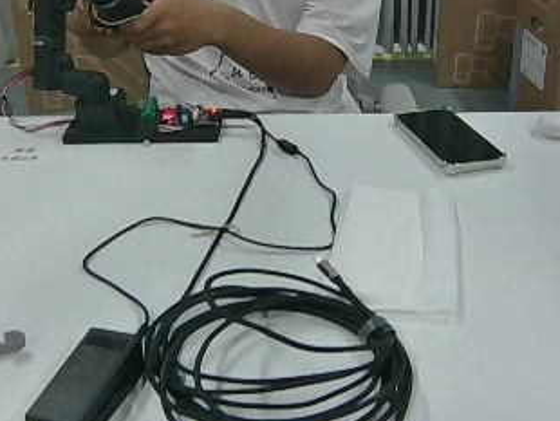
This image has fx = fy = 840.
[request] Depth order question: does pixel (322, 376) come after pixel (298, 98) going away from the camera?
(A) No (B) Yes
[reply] (A)
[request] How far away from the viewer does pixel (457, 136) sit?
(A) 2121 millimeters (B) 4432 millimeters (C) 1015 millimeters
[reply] (C)
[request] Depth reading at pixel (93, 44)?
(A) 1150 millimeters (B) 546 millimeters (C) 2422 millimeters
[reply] (A)
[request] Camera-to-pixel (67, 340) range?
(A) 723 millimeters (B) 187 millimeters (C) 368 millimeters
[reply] (A)
